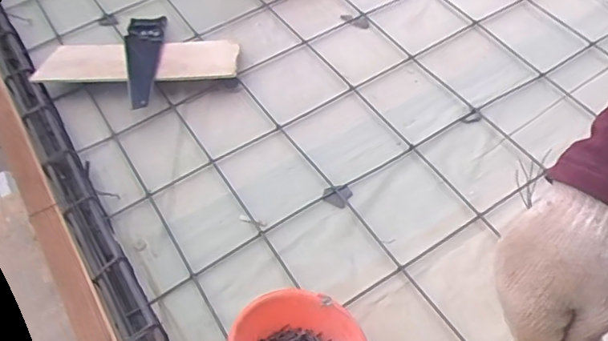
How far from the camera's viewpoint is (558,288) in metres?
0.339

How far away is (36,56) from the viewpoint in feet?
5.444

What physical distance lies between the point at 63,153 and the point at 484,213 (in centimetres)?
105.8

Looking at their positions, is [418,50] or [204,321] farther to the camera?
[418,50]

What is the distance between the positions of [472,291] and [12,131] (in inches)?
45.01

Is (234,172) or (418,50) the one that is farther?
(418,50)

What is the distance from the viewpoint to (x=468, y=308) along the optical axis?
3.829 ft

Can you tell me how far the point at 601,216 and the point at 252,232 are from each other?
1.004m

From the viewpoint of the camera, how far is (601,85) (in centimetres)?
156.2

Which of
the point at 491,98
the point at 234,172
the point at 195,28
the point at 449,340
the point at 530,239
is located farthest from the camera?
the point at 195,28

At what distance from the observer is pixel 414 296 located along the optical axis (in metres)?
1.196

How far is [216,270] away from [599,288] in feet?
3.234

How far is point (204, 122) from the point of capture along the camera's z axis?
58.04 inches

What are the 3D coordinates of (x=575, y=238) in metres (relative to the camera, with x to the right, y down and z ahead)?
(0.170, 0.043, 0.339)

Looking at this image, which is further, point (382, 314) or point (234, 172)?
point (234, 172)

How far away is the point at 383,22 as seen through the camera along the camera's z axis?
1733 millimetres

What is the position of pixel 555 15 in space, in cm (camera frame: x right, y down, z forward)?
(81.3, -50.2, 174.7)

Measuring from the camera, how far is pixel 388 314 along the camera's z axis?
1.173m

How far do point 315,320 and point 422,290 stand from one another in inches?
11.05

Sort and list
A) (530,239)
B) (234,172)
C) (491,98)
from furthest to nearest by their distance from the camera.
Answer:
(491,98) > (234,172) > (530,239)

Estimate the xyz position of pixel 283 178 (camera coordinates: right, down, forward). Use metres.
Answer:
(-0.052, 0.021, 1.367)

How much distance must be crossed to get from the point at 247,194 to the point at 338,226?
0.790 ft

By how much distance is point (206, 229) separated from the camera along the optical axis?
4.256ft
